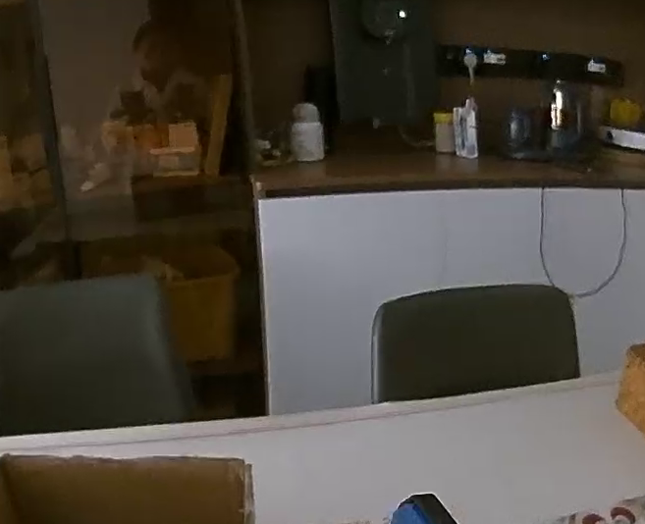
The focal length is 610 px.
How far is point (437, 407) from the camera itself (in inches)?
34.26

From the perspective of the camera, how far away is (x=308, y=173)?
4.337ft

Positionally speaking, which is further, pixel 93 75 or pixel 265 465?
pixel 93 75

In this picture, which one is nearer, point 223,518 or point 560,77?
point 223,518

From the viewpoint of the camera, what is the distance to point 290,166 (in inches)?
54.99

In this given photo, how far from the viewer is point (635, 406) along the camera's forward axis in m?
0.81

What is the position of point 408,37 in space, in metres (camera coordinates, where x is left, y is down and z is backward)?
(-0.254, -0.593, -1.537)

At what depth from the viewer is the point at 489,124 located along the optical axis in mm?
1631

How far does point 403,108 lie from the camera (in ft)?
5.19

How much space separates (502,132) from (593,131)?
0.28 m

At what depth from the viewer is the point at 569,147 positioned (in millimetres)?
1510

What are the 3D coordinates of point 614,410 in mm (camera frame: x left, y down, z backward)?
(-465, 207, -844)

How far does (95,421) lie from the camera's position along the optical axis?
3.456 ft

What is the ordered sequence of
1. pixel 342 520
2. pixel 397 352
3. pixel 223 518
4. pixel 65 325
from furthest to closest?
1. pixel 65 325
2. pixel 397 352
3. pixel 342 520
4. pixel 223 518

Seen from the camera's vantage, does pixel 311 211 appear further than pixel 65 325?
Yes

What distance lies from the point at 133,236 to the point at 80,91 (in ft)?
1.19

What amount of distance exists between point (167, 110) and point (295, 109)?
31.8 centimetres

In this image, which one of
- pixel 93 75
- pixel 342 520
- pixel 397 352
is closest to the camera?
pixel 342 520

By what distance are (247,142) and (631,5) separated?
4.678 feet

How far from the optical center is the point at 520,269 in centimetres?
136.5

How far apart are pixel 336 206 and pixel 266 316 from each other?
0.28m

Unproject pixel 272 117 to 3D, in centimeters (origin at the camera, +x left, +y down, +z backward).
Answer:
(12.0, -38.3, -157.3)

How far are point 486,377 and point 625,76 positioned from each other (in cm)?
138.0
